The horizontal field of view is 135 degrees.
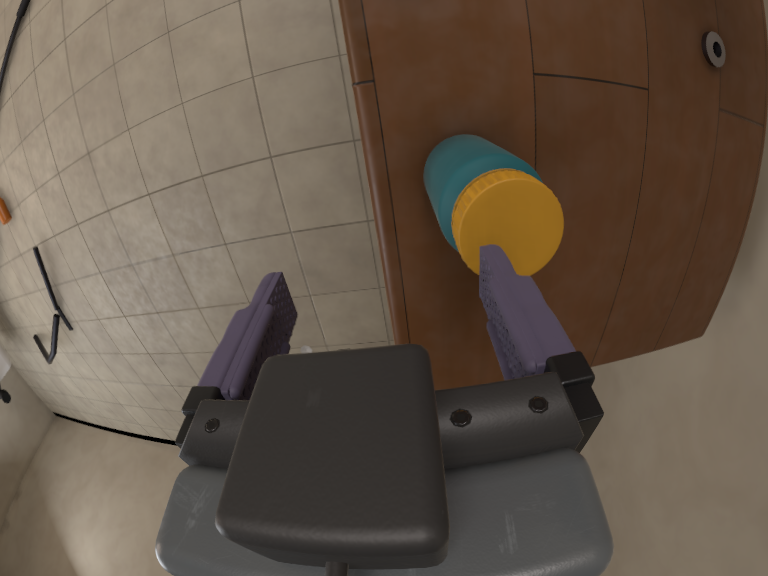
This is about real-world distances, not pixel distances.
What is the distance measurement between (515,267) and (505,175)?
0.180ft

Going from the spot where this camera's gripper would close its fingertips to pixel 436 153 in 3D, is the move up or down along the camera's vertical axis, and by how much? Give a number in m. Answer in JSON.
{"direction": "up", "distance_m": 0.105}

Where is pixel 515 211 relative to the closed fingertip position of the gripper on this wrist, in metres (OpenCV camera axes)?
(0.071, -0.038, 0.003)

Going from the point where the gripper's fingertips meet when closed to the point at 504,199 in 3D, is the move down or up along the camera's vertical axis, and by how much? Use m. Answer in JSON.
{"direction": "up", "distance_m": 0.043}

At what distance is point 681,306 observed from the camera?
0.364 m

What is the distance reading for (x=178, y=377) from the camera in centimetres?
174.1

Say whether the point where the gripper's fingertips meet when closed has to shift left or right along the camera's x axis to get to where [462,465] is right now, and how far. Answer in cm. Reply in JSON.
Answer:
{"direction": "right", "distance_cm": 1.6}

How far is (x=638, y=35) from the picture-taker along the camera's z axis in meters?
0.179

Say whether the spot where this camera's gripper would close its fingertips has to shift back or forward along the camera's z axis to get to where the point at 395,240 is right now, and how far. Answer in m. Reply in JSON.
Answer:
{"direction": "forward", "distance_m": 0.158}

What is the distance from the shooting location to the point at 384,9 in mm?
196

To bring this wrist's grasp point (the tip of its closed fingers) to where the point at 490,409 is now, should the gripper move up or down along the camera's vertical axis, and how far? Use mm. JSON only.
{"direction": "down", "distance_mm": 29}

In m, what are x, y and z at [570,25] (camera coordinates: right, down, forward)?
(0.166, -0.234, 0.189)

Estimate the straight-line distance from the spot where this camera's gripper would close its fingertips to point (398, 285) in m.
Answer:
0.189

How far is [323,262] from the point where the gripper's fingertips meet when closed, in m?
1.149

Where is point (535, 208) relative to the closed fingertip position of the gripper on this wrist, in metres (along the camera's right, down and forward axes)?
(0.083, -0.040, 0.001)

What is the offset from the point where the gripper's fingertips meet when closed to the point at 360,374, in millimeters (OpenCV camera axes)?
(-3, 17, -107)

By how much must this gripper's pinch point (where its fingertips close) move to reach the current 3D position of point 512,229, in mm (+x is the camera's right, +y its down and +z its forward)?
(71, -29, 9)

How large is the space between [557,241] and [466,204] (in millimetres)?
61

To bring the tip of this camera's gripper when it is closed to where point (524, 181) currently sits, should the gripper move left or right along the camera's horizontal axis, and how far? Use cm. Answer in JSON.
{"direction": "right", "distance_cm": 7.3}

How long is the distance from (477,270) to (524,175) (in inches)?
2.39
